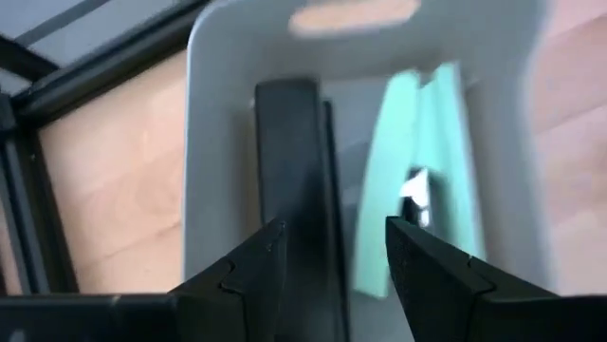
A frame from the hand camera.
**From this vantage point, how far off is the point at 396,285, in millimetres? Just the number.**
96

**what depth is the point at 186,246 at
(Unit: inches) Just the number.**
4.4

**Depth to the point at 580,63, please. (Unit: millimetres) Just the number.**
175

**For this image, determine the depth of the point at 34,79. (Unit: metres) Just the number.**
0.251

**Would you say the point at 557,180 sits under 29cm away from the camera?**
yes

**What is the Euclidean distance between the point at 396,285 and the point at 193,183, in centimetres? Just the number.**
8.1

